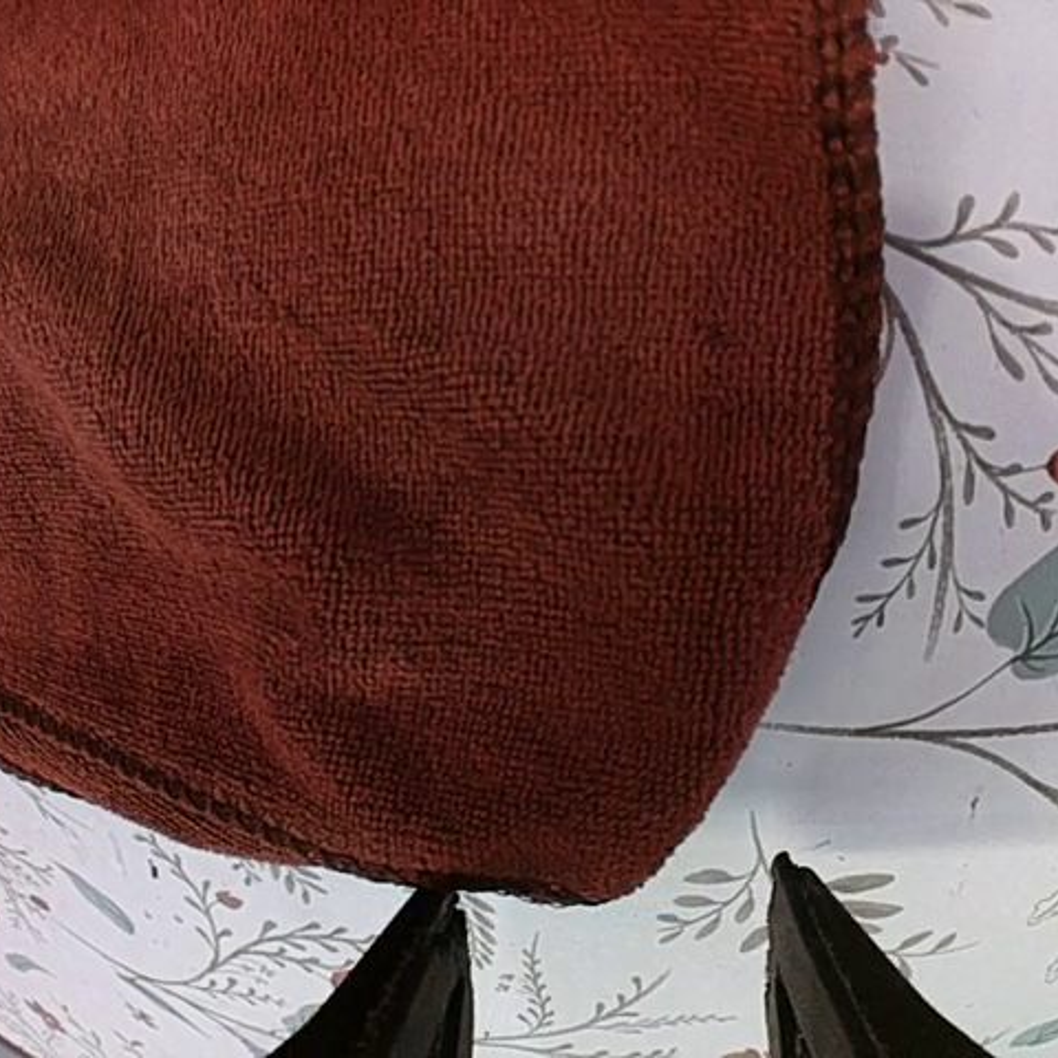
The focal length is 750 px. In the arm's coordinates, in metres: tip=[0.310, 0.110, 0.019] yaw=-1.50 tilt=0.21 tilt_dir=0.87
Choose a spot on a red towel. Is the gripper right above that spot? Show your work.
Red towel: at (386, 369)
Where the gripper would land: (617, 908)
Gap right in the picture ≈ -0.026 m
Gap up in the picture ≈ 0.071 m
Picture right, in the arm's axes = (cos(yaw), sin(yaw)) = (cos(-1.50), sin(-1.50)) = (0.071, -0.997)
Picture up, in the arm's axes = (-sin(yaw), cos(yaw)) = (0.997, 0.071)
Move = gap right * picture right + gap up * picture up = -0.026 * (0.071, -0.997) + 0.071 * (0.997, 0.071) = (0.069, 0.031) m
Target = tip + move = (0.310, 0.110) + (0.069, 0.031) = (0.379, 0.141) m
Distance to move = sqrt(0.069^2 + 0.031^2) = 0.076 m
Lined up (within 0.02 m)? 0.076 >= 0.02, so no
